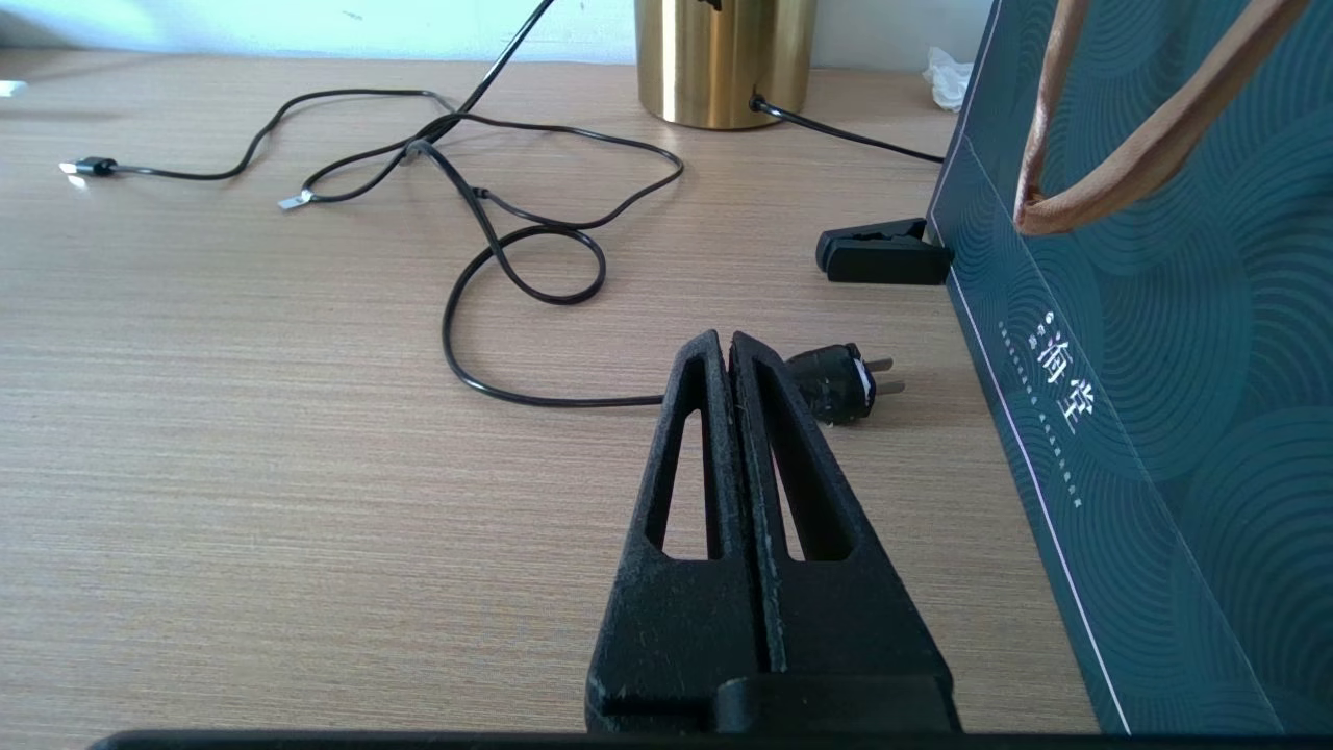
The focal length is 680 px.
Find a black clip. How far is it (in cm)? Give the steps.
Position in the image: (877, 253)
Endpoints: (816, 251), (951, 251)
Apparent size = 951 - 816 = 135 px
Actual size: about 6.6 cm
Distance = focal length * actual size / apparent size = 680 * 6.6 / 135 = 33.2 cm
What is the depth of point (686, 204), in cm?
39.4
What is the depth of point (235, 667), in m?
0.20
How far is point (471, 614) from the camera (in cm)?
21.8
